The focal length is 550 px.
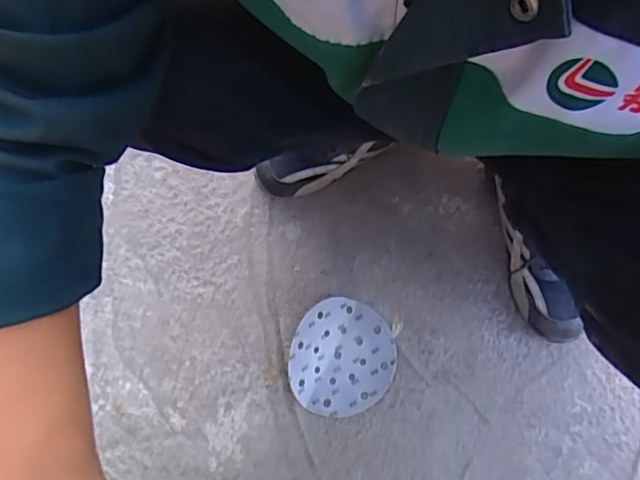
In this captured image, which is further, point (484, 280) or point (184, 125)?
point (484, 280)

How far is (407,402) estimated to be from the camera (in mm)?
675

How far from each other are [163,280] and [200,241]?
7.0 cm

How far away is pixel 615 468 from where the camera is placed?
0.660 m

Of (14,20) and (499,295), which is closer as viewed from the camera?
(14,20)

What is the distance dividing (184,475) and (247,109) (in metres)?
0.450

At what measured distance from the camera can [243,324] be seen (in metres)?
0.701

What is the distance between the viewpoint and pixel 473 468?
2.139 ft

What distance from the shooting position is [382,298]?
712 mm

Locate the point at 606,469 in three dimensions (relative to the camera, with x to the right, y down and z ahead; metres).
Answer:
(0.346, 0.278, 0.659)

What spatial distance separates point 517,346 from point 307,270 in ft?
0.940

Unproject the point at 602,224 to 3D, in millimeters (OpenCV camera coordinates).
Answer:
(206, -12, 397)

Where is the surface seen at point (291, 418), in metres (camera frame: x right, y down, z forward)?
(-0.035, 0.218, 0.664)

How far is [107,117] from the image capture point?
333 millimetres

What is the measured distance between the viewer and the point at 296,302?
0.712 meters

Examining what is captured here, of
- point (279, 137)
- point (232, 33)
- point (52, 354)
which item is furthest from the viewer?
point (279, 137)

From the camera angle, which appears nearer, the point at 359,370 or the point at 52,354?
the point at 52,354

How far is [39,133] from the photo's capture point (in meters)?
0.295

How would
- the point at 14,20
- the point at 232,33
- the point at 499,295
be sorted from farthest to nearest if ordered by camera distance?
the point at 499,295, the point at 232,33, the point at 14,20

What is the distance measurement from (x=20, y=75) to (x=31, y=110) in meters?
0.018

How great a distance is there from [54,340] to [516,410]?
1.825ft

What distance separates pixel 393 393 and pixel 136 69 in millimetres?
495

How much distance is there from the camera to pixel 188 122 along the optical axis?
1.363 ft
